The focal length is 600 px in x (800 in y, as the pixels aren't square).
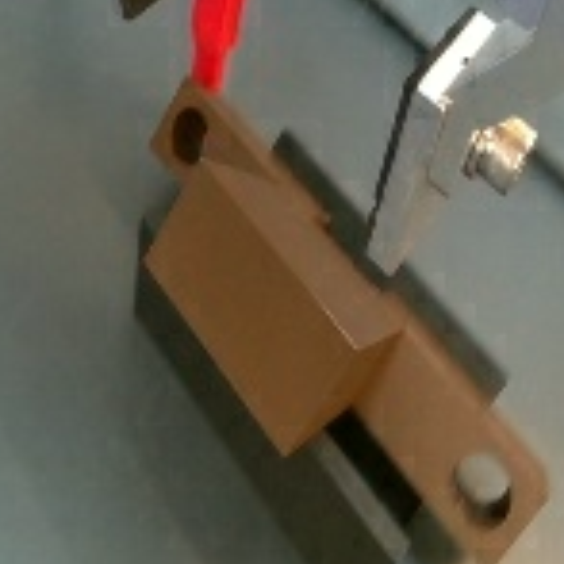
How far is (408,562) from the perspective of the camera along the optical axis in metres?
0.237

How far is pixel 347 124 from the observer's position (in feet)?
1.110

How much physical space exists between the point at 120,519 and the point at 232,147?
115mm

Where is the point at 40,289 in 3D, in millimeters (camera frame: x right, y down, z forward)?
(-102, 3, 244)

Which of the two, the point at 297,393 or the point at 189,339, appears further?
the point at 189,339

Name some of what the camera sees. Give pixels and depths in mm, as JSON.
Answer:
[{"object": "tan-brown rectangular bar", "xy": [297, 308], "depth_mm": 161}]

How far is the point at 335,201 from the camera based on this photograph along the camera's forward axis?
10.23 inches

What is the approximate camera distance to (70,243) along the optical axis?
25.8 centimetres

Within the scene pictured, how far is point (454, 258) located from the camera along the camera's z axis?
312 millimetres

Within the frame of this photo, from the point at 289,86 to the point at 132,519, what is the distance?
0.664 ft

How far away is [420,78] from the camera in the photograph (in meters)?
0.108

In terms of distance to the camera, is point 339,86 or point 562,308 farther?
point 339,86

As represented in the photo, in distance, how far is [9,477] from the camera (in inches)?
8.24

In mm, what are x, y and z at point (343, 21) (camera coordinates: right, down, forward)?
(39, -126, 382)

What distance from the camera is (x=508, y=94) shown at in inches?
4.08

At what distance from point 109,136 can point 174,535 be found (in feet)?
0.492

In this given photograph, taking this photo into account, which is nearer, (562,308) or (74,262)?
(74,262)

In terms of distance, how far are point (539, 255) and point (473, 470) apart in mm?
111
